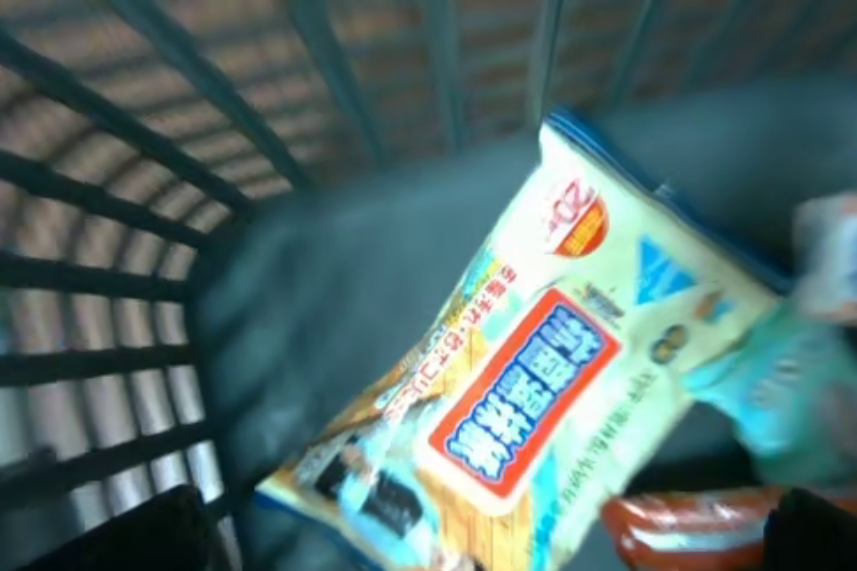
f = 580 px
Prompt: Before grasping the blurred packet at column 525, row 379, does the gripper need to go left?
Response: no

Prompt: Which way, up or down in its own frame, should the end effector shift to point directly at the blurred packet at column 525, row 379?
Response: down

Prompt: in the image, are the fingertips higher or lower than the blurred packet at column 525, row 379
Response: lower

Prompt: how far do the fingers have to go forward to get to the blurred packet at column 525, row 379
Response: 136mm

